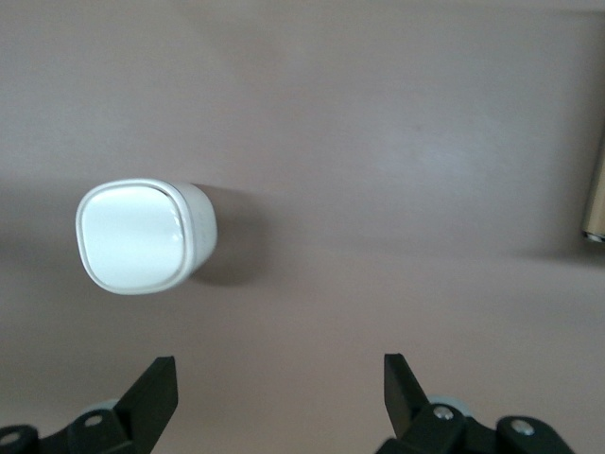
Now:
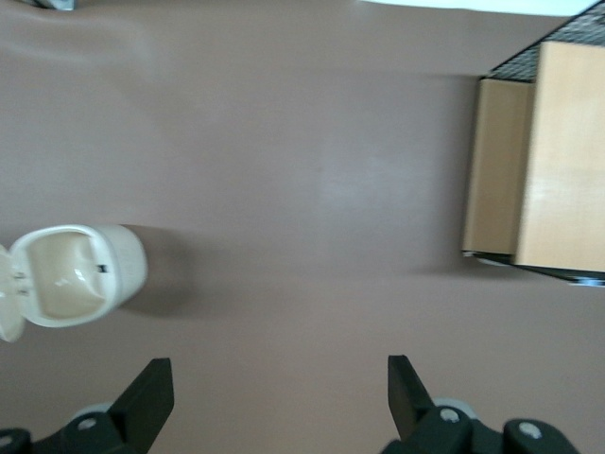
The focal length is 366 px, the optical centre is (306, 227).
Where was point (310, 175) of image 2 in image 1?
[407, 135]
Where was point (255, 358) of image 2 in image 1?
[330, 341]
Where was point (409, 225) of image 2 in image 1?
[520, 199]
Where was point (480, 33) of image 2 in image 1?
out of view
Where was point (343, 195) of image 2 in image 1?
[445, 160]
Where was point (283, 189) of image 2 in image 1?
[374, 150]
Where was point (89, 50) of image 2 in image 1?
out of view
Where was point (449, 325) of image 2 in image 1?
[556, 318]
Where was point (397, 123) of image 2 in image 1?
[517, 74]
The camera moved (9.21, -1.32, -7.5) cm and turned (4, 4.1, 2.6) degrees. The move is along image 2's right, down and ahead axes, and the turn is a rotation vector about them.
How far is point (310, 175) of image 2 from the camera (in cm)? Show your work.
Same point in image 1: (407, 135)
Lens distortion: small
With the camera's turn undone = (407, 135) rotated by (-4, -4.1, -2.6) degrees = (374, 159)
Parallax in x = 374 - 310 = 64 px
Pixels from centre = 374 - 306 = 68 px
Depth = (focal length * move right - pixels from centre * move ahead) / parallax = (366 * 9.21 - 68 * (-7.5)) / 64 = (3370.86 - (-510)) / 64 = 3880.86 / 64 = 60.6 cm
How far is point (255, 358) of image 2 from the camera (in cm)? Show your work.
Same point in image 1: (330, 341)
Lens distortion: small
With the camera's turn undone = (330, 341) rotated by (-4, -4.1, -2.6) degrees = (310, 369)
Parallax in x = 310 - 255 = 55 px
Pixels from centre = 310 - 306 = 4 px
Depth = (focal length * move right - pixels from centre * move ahead) / parallax = (366 * 9.21 - 4 * (-7.5)) / 55 = (3370.86 - (-30)) / 55 = 3400.86 / 55 = 61.8 cm
